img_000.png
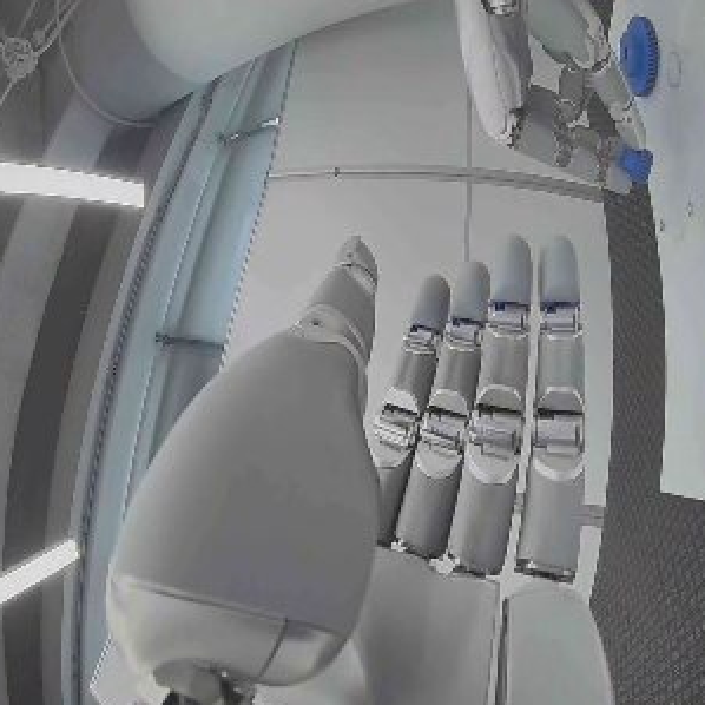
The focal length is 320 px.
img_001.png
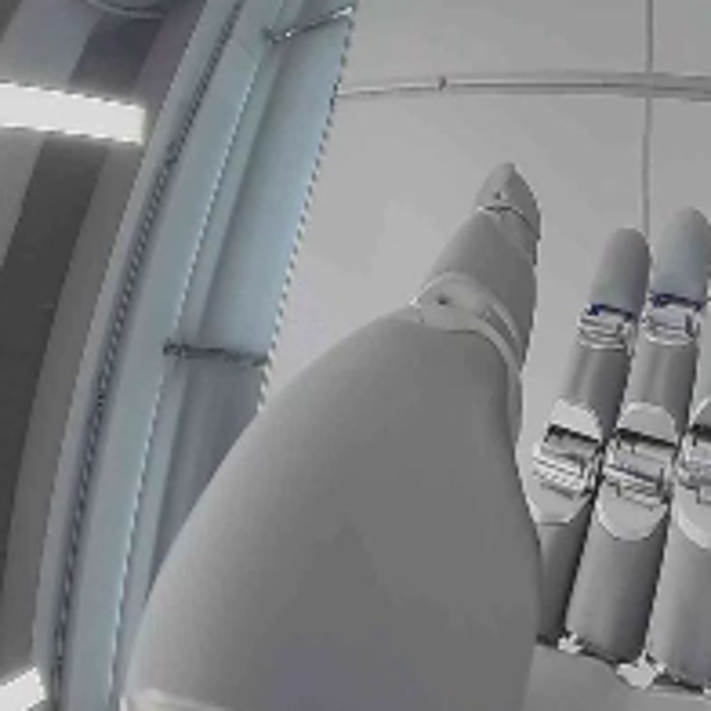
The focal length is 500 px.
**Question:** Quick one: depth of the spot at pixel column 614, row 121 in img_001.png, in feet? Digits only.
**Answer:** 3.2

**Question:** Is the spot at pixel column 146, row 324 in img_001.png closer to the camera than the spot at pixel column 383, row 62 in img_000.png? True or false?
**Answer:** false

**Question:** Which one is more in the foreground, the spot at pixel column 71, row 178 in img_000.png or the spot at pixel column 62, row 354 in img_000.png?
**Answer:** spot at pixel column 71, row 178 in img_000.png

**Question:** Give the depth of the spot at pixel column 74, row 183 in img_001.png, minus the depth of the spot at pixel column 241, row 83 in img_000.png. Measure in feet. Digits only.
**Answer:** -1.0

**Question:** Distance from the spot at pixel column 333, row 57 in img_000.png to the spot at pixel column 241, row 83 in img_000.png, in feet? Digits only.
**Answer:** 4.1

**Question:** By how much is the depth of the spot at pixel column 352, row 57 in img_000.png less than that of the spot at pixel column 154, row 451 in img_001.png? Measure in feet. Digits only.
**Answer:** 2.1

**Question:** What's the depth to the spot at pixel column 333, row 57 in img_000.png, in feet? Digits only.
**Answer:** 4.6

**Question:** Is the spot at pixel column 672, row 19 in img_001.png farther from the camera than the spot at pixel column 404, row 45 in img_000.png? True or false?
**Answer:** false

